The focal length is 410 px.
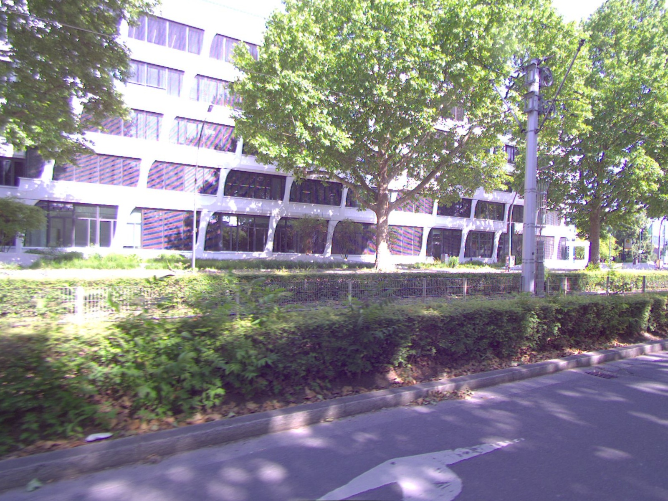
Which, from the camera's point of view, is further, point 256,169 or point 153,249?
point 256,169

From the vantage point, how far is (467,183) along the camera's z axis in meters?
33.1

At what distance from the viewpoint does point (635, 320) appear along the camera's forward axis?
7.80 m

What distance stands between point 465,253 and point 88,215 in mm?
37627

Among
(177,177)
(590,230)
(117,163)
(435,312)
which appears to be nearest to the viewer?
(435,312)

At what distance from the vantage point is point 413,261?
3650cm

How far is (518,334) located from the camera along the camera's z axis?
6.23 meters

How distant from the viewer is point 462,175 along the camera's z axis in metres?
31.8

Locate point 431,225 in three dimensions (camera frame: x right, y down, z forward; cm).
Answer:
(1086, -270, 4546)

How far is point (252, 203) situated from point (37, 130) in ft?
61.3

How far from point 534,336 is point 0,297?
10.3m

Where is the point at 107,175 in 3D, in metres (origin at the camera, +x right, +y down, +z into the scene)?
(-16.55, -5.23, 30.59)

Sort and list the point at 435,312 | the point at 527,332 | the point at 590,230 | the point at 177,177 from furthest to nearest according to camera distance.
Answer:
the point at 590,230
the point at 177,177
the point at 527,332
the point at 435,312

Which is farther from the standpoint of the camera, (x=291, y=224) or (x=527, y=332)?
(x=291, y=224)

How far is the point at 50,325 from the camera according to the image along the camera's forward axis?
25.8 ft

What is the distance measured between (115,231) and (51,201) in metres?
4.26

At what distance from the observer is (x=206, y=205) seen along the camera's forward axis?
110ft

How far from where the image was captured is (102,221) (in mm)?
30409

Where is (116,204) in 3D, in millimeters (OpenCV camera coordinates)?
(-15956, -3268, 30763)

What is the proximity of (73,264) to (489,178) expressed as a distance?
98.7 feet

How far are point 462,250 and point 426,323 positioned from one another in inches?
1748

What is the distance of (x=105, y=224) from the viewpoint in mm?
30574

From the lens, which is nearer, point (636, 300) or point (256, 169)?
point (636, 300)
